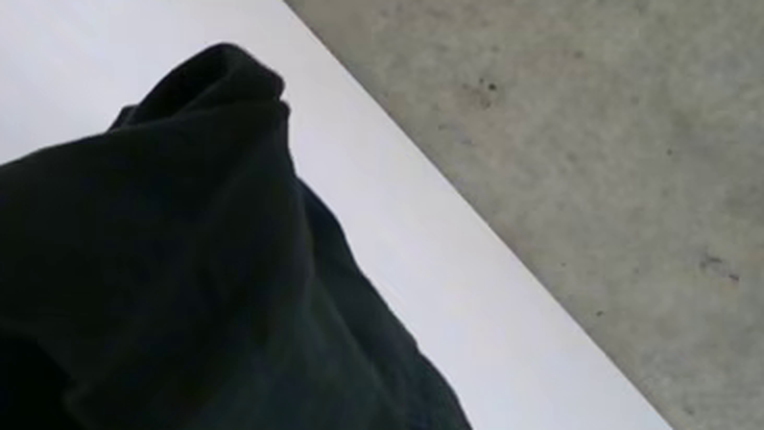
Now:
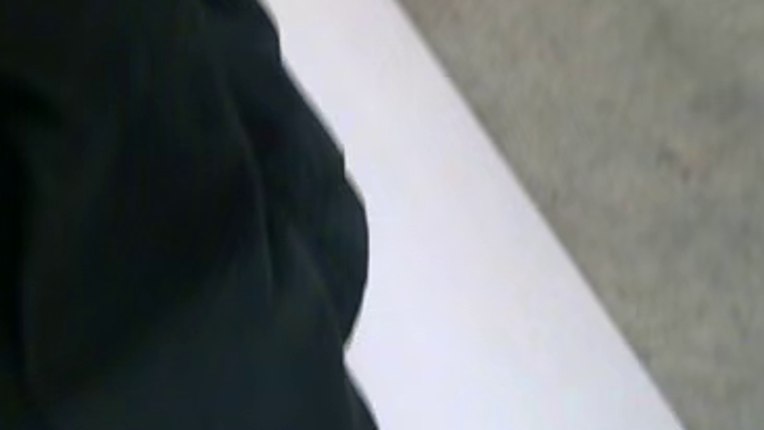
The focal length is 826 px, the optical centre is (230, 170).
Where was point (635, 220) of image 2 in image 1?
[689, 330]
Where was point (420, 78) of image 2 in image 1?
[444, 210]
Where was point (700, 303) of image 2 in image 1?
out of view
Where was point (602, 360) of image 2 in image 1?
out of view
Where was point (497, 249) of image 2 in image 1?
[557, 383]
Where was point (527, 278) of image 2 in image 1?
[591, 410]
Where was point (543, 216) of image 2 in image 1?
[590, 336]
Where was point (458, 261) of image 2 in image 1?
[523, 407]
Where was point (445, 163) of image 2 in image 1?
[486, 298]
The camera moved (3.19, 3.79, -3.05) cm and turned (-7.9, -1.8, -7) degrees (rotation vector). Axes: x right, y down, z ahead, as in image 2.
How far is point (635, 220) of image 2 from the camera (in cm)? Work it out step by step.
Match in image 1: (689, 330)
Lens distortion: small
Without the rotation = (689, 330) rotated by (7.9, 1.8, 7) degrees = (697, 272)
Disparity in x = 697 - 635 = 62 px
Pixels from centre = 697 - 230 = 467 px
Depth = (focal length * move right - pixels from centre * move ahead) / disparity = (826 * 3.19 - 467 * (-3.05)) / 62 = (2634.94 - (-1424.35)) / 62 = 4059.29 / 62 = 65.5 cm
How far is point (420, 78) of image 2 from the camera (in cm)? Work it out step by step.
Match in image 1: (444, 210)
Lens distortion: small
Without the rotation = (444, 210) rotated by (7.9, 1.8, 7) degrees = (472, 124)
Disparity in x = 472 - 420 = 52 px
Pixels from centre = 472 - 230 = 242 px
Depth = (focal length * move right - pixels from centre * move ahead) / disparity = (826 * 3.19 - 242 * (-3.05)) / 52 = (2634.94 - (-738.1)) / 52 = 3373.04 / 52 = 64.9 cm
